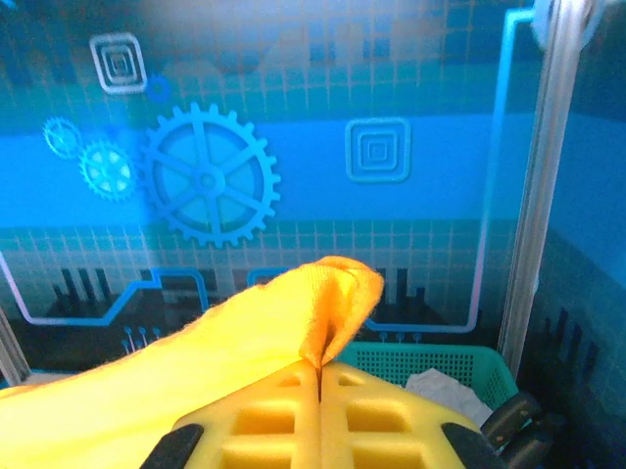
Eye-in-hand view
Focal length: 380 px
The camera depth at pixel (589, 69) is 0.551 m.
The camera depth at the frame post at (536, 195) is 0.667 m.
The camera depth at pixel (110, 445) is 0.109 m.
The camera depth at pixel (298, 249) is 0.787 m.
The camera depth at pixel (213, 361) is 0.103 m.
The camera depth at pixel (383, 298) is 0.808 m.
Of the two, pixel (334, 381) and pixel (246, 48), the one nearest the camera is pixel (334, 381).
